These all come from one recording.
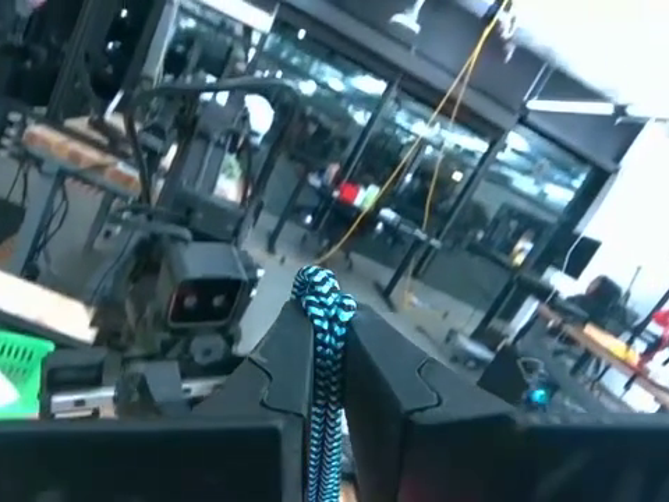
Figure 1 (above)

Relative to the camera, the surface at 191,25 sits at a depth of 3.9 m.
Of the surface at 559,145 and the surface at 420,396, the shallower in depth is the surface at 420,396.
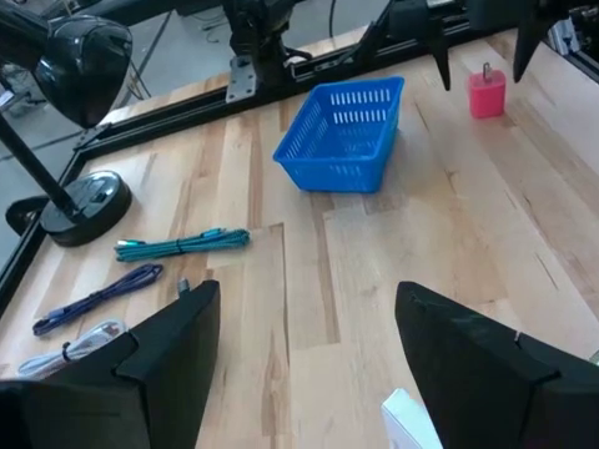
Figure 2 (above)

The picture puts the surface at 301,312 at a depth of 0.4 m.
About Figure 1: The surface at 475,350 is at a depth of 3.9 m.
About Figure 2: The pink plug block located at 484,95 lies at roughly 0.4 m from the camera.
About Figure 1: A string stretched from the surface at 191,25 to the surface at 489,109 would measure 3.0 m.
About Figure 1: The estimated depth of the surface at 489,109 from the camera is 4.6 m.
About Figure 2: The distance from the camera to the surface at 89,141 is 0.7 m.
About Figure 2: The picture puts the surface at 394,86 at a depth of 0.5 m.
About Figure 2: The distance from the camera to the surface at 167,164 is 0.6 m.
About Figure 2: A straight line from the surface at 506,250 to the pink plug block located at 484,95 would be 0.2 m long.
